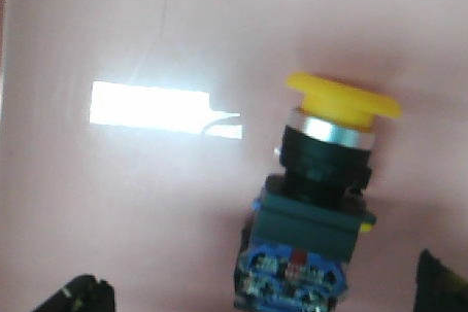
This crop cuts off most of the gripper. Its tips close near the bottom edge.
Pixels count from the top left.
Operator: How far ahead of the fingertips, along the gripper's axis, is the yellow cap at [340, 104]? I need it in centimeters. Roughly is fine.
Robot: 5cm ahead.
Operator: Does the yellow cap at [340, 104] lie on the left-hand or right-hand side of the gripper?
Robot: The answer is right.
